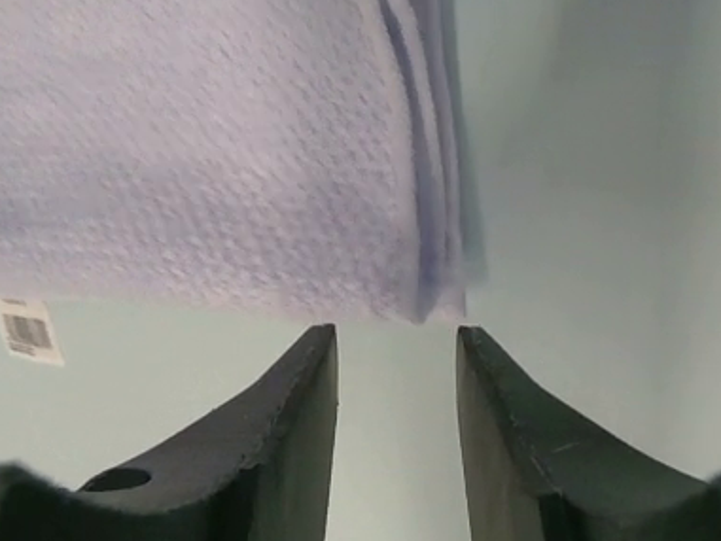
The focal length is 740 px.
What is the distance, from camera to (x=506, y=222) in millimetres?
201

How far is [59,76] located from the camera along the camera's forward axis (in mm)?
238

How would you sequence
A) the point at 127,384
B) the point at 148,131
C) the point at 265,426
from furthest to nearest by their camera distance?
the point at 127,384 > the point at 148,131 > the point at 265,426

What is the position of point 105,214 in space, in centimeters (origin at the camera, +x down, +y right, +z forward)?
(-1.8, -8.5, 24.9)

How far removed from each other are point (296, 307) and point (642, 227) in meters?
0.11

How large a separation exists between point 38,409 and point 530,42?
262 millimetres

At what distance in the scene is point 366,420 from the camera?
251 millimetres

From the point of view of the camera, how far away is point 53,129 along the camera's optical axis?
0.25 m

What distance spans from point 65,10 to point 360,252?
0.12 m

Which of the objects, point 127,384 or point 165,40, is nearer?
point 165,40

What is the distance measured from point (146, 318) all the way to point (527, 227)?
0.15 metres

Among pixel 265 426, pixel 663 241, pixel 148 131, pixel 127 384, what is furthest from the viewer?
pixel 127 384

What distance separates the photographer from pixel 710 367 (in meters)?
0.19

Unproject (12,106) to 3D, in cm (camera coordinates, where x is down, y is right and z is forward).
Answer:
(-5.4, -11.6, 25.1)

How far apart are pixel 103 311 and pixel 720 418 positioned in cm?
21.5

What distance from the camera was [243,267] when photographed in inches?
9.19

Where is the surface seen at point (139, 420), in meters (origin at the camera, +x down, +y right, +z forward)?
(0.061, -0.089, 0.302)

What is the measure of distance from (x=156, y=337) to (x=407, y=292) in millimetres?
109

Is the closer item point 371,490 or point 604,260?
point 604,260

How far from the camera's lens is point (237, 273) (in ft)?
0.77

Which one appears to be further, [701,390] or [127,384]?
[127,384]

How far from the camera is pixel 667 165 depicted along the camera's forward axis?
178 millimetres

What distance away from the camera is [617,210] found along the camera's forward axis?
18.7cm
